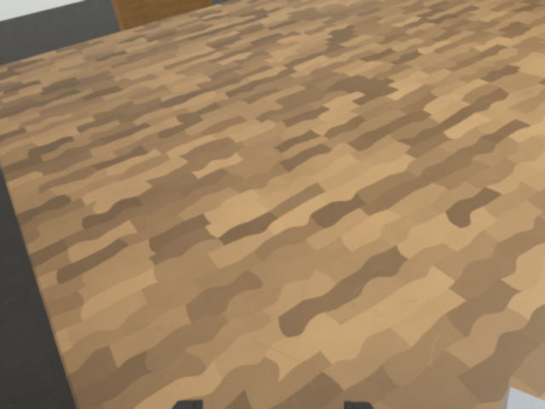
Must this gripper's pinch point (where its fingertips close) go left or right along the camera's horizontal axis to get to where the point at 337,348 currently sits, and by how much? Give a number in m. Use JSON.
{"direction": "right", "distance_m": 0.037}

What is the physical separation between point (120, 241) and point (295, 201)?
0.14 metres

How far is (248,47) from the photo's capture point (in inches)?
24.50

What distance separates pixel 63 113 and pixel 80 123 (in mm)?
42

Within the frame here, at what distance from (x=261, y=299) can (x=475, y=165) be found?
0.718 ft

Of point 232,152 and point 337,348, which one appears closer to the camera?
point 337,348

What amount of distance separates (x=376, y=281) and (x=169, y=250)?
15.1 centimetres

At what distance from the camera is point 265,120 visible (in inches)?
17.99

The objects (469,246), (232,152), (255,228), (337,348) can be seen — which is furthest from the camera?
(232,152)

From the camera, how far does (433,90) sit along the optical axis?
47.2 cm

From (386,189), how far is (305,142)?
0.10m

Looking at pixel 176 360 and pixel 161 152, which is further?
pixel 161 152

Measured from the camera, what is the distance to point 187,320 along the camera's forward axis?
0.897 feet

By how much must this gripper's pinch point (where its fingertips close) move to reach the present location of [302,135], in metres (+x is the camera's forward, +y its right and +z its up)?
(0.299, 0.030, 0.129)

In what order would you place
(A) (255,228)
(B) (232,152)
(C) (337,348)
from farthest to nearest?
(B) (232,152)
(A) (255,228)
(C) (337,348)

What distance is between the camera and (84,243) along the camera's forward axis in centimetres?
33.7

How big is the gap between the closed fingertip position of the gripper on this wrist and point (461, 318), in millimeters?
169

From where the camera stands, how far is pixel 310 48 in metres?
0.60

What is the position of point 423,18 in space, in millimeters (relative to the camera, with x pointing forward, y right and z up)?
(646, 225, 277)

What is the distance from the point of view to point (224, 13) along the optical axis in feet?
2.48

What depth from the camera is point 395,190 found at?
1.151ft

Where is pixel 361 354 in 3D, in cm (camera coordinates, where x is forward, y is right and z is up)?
(24.5, 5.0, -8.5)

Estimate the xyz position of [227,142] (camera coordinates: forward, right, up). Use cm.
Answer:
(43.0, -4.4, 6.1)

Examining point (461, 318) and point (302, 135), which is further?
point (302, 135)

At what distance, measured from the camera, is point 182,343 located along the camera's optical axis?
0.856 ft

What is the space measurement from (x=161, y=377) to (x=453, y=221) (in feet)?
0.74

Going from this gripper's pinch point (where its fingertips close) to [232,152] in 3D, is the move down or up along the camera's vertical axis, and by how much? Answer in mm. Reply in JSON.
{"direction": "up", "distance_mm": 111}
